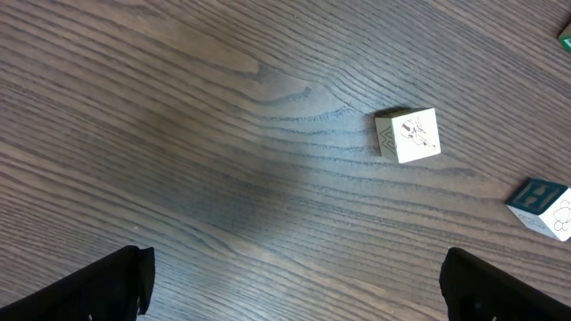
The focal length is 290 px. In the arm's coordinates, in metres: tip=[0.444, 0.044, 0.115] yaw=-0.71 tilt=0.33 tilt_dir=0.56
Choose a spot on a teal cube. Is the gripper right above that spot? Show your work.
Teal cube: at (540, 205)
Where the gripper would land: (268, 184)
Offset right in the picture ≈ 0.200 m
Offset up in the picture ≈ -0.014 m
Picture right, in the arm's axes = (cos(yaw), sin(yaw)) = (cos(-0.71), sin(-0.71)) = (0.758, -0.652)
Picture up, in the arm's axes = (-sin(yaw), cos(yaw)) = (0.652, 0.758)
Move = offset right × picture right + offset up × picture up = 0.200 × (0.758, -0.652) + (-0.014) × (0.652, 0.758) = (0.142, -0.141) m
New position = tip + move = (0.444, 0.044) + (0.142, -0.141) = (0.586, -0.097) m
Length of the move = √(0.142² + (-0.141)²) = 0.200 m
Lined up (within 0.02 m)? 0.200 ≥ 0.02, so no
